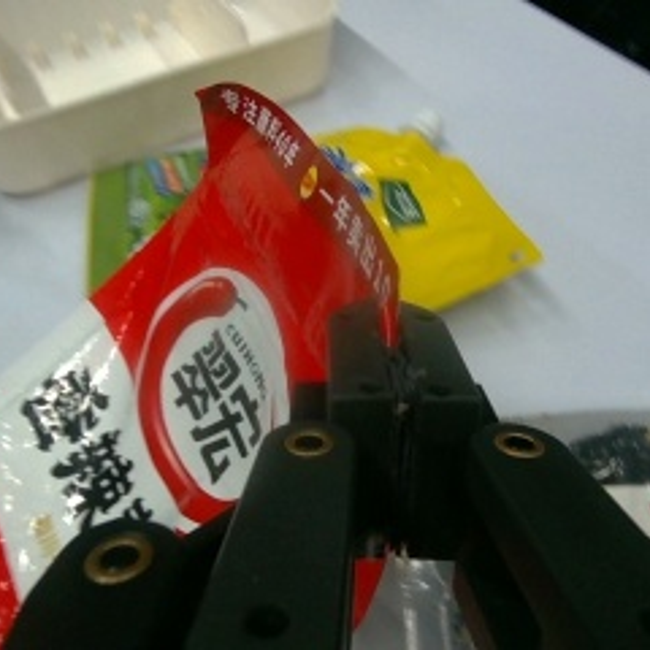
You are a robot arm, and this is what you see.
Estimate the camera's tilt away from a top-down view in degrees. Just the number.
36
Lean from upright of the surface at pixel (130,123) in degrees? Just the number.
10
